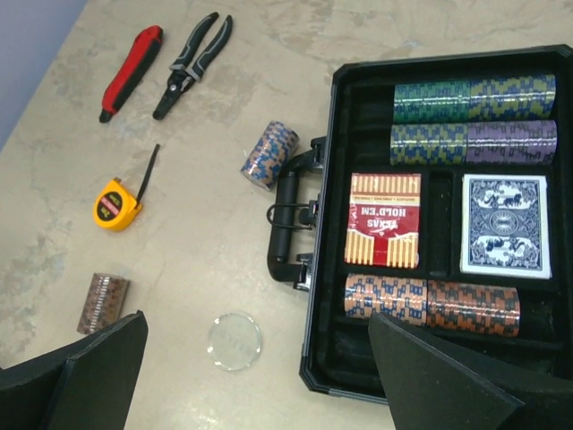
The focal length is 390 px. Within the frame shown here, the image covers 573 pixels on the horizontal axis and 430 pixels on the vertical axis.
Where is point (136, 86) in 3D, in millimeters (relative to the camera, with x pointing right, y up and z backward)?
(-222, 189, -560)

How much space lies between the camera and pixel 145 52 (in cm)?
54.8

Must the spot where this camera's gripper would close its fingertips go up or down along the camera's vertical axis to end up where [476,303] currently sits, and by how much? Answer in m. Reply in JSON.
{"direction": "down", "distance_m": 0.032}

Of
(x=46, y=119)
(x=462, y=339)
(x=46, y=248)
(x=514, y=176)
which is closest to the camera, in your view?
(x=462, y=339)

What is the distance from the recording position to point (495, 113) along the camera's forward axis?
36.7cm

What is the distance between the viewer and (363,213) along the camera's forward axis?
0.381m

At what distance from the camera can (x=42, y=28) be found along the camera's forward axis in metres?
0.626

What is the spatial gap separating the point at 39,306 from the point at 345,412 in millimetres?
410

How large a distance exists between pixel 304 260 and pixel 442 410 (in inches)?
10.96

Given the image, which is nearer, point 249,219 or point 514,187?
point 514,187

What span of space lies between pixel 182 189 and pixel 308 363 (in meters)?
0.266

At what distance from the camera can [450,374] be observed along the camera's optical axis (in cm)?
8.6

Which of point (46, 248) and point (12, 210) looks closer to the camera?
point (46, 248)

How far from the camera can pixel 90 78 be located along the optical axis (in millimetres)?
596

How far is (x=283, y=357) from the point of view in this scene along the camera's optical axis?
38.9 centimetres

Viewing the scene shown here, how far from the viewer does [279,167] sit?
16.84 inches

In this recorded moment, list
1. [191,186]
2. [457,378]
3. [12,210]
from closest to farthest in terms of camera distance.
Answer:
1. [457,378]
2. [191,186]
3. [12,210]

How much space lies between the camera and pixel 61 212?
1.741 feet

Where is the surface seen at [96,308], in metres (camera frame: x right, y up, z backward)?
(-0.216, -0.106, -0.425)

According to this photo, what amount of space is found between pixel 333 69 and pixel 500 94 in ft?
0.622

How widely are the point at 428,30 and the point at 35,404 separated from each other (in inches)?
19.79

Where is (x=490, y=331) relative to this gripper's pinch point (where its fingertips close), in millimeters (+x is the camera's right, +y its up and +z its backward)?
(173, -56, -172)

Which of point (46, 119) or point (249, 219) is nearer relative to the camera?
point (249, 219)

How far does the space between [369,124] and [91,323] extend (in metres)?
0.377

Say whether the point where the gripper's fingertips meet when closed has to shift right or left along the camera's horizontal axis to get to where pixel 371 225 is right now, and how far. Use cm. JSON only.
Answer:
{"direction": "right", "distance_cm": 9.1}

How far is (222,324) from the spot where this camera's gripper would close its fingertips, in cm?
28.6

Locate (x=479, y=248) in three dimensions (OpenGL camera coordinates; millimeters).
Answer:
(167, -29, -347)
